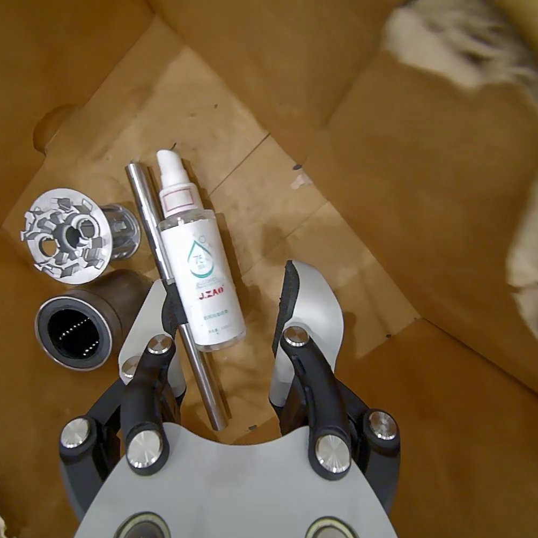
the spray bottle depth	16 cm
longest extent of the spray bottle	14 cm
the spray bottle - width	4 cm
